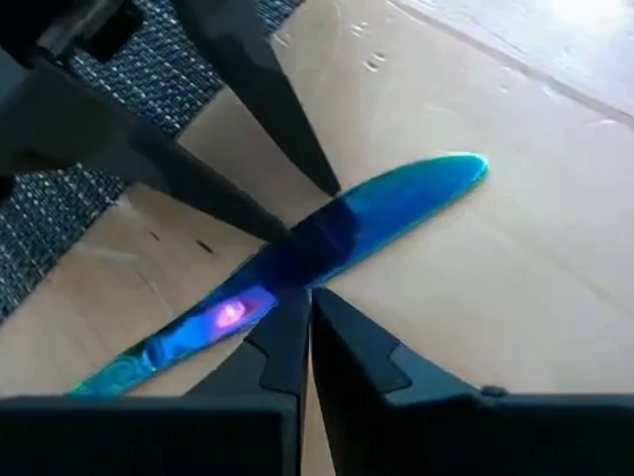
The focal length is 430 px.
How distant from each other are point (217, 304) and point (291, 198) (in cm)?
4.3

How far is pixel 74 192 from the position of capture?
0.541 ft

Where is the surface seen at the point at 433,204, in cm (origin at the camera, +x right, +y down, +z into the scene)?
(3.5, -1.0, 13.4)

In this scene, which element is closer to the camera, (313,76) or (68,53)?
(68,53)

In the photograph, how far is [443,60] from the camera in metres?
0.148

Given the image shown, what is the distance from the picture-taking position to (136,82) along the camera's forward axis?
173 mm

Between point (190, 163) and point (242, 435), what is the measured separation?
10.0 centimetres

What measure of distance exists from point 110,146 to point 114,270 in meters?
0.058

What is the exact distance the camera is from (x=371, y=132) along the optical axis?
0.146 m

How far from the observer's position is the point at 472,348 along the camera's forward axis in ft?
0.412

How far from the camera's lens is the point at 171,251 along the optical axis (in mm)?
150

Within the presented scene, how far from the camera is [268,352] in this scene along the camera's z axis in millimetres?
70

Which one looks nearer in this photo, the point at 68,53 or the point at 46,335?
the point at 68,53

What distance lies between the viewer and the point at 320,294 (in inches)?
3.94

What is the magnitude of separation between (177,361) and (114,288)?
1.46 inches

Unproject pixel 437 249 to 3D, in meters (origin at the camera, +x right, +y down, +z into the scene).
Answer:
(0.036, 0.003, 0.132)

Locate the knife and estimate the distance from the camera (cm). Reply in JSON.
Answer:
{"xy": [387, 198], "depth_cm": 13.7}

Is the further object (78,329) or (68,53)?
(78,329)
